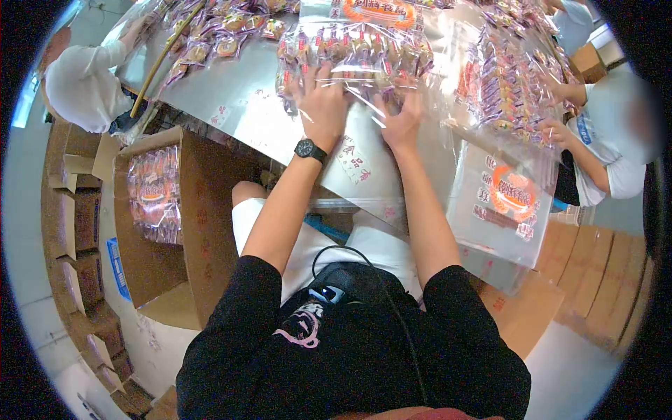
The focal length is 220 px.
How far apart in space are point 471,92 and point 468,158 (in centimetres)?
18.3

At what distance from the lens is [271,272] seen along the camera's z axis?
1.011 feet

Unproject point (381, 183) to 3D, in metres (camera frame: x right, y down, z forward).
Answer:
(0.097, -0.048, 0.413)

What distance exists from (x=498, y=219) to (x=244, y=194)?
2.151ft

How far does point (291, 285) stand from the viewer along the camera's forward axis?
47.2 cm

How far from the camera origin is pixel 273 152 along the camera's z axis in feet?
1.35

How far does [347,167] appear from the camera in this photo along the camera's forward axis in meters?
0.41

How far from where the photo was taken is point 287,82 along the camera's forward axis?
0.34m

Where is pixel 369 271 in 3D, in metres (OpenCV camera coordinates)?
(0.086, 0.144, 0.469)

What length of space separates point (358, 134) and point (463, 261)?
14.76 inches

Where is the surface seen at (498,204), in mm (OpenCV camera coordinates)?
(399, -8, 402)

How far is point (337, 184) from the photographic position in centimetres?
42.1

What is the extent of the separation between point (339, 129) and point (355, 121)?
54 millimetres

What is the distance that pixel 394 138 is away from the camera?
0.37 metres

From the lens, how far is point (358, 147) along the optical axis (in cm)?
41.3

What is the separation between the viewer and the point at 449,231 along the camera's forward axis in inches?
12.28
